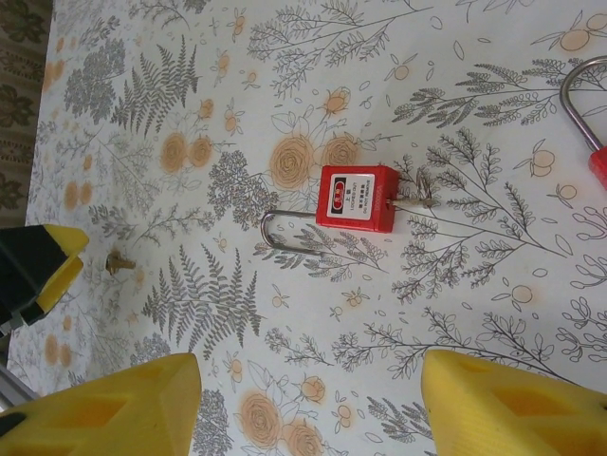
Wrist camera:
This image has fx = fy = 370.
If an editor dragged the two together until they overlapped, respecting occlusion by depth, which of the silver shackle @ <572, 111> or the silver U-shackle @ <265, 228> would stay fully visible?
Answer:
the silver shackle
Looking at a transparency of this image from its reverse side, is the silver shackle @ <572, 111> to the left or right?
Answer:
left
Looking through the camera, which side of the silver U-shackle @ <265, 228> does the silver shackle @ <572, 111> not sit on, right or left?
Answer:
left
